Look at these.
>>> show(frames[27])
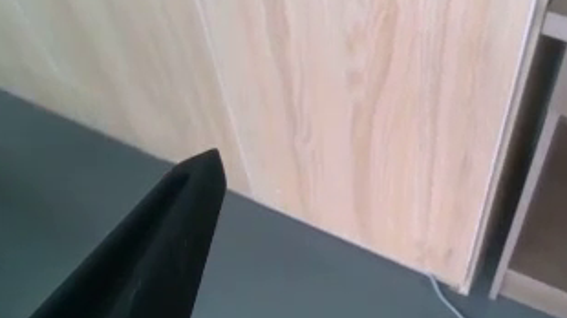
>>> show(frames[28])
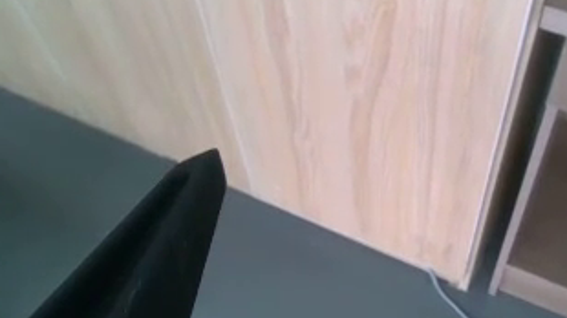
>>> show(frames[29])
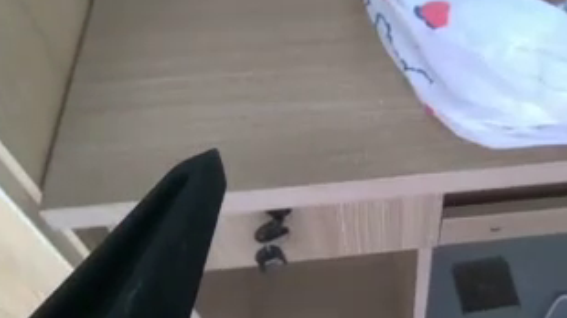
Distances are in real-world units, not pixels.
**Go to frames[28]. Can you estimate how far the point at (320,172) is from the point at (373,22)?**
33.4 cm.

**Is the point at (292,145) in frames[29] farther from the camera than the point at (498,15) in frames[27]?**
No.

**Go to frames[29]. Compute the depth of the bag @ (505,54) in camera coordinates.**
40.9 cm.

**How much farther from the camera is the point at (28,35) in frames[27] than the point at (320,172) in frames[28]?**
17.9 cm.

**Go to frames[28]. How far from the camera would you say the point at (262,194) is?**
111.4 cm.

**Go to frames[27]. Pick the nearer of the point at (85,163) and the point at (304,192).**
The point at (304,192).

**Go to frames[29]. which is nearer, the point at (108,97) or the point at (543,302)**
The point at (108,97).

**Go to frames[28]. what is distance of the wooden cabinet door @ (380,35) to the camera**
68.8 cm.

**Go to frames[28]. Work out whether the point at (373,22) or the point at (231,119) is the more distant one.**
The point at (231,119).

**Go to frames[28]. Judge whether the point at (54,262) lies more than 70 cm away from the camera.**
Yes.

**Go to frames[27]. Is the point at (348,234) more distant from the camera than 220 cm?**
No.

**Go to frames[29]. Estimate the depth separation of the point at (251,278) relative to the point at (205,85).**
48.1 cm.

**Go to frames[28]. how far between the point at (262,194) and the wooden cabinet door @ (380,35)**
49.6 cm.

